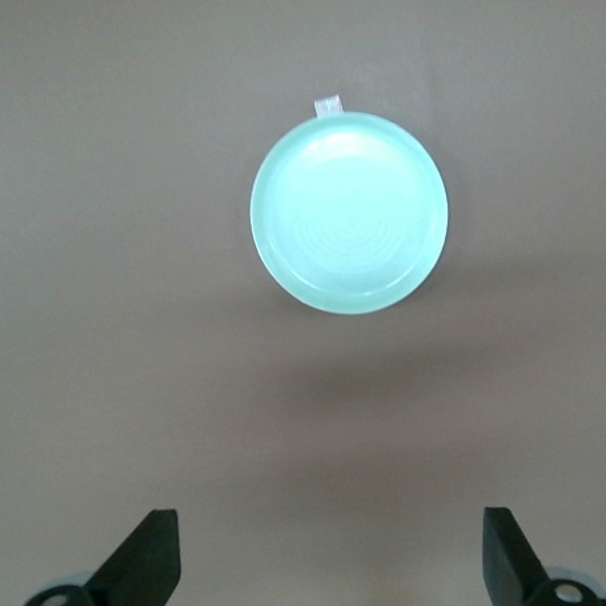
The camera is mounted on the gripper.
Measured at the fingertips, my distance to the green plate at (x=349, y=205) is 37.3 cm.
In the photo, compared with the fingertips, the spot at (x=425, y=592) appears lower.
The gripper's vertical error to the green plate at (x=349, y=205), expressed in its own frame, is 14.7 cm up.
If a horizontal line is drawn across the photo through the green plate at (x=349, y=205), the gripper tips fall below it.
